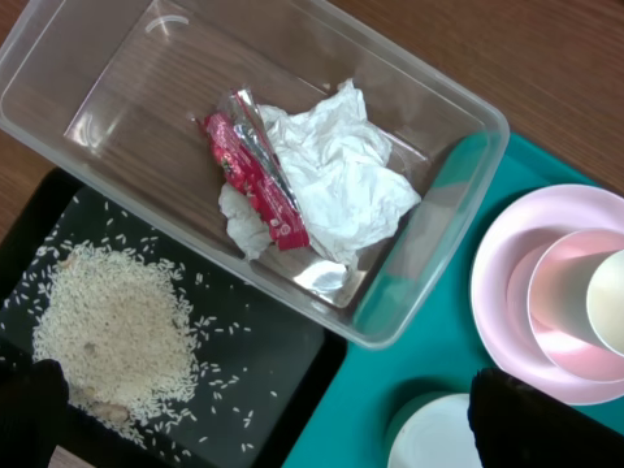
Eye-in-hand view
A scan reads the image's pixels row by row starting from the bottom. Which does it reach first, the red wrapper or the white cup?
the white cup
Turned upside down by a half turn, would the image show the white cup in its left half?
yes
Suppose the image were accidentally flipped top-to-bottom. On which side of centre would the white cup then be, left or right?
right
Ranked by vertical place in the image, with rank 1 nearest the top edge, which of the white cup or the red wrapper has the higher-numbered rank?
the white cup
